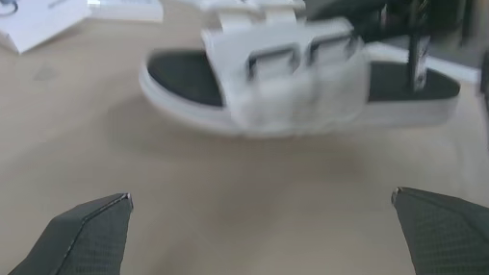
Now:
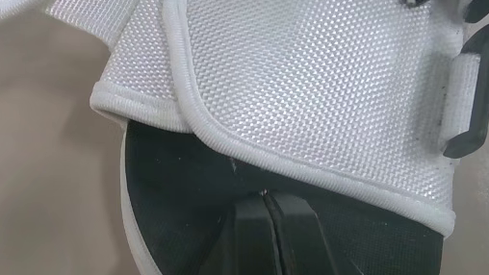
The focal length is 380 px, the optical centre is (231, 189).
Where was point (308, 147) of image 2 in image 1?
out of view
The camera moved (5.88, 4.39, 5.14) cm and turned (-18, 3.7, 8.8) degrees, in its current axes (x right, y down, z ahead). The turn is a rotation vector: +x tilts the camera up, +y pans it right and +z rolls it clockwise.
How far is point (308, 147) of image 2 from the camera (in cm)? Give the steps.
In image 1: out of view, so can't triangulate
Estimated depth ≈ 9.9 cm
